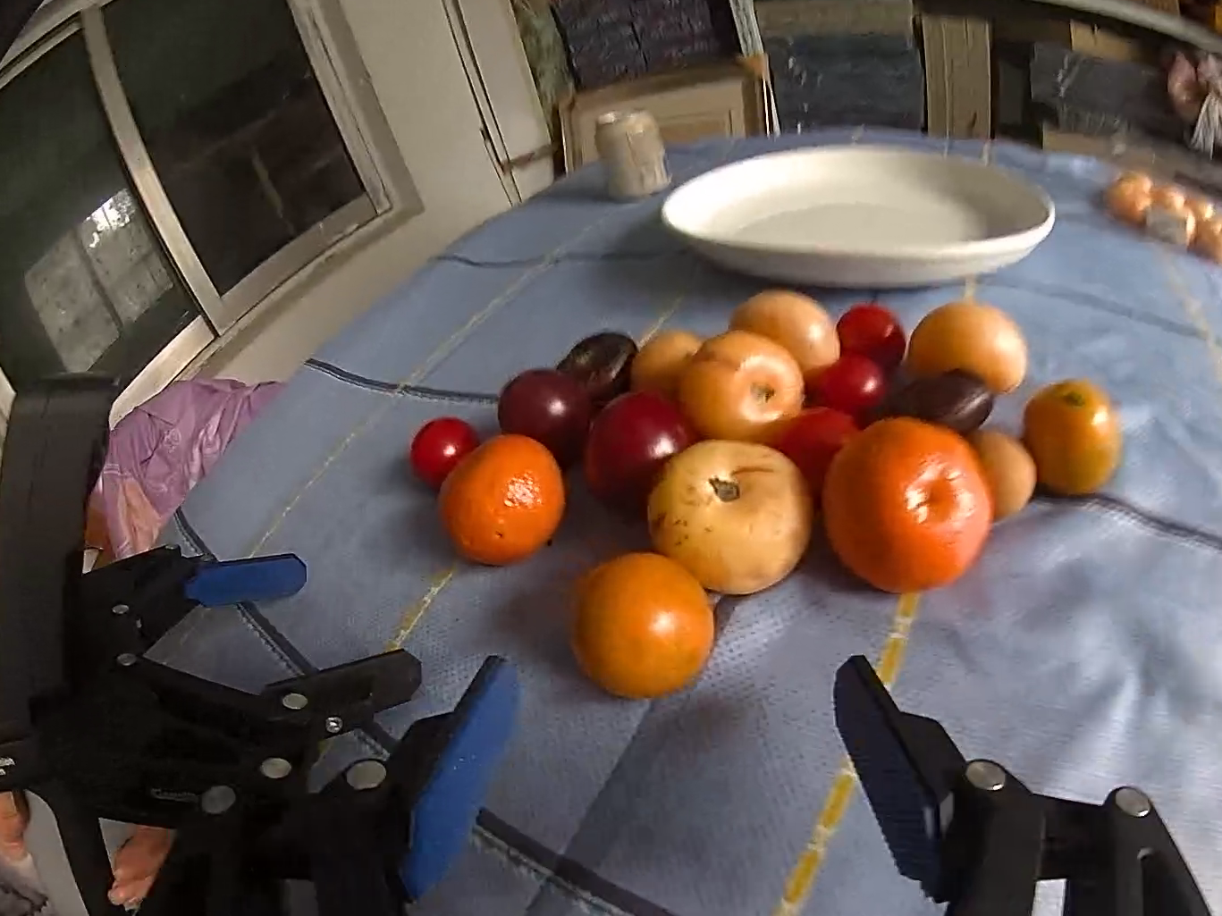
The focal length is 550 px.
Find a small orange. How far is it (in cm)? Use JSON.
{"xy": [644, 622], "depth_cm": 13.5}
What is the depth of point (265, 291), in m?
0.962
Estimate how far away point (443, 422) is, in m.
0.218
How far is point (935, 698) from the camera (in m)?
0.136
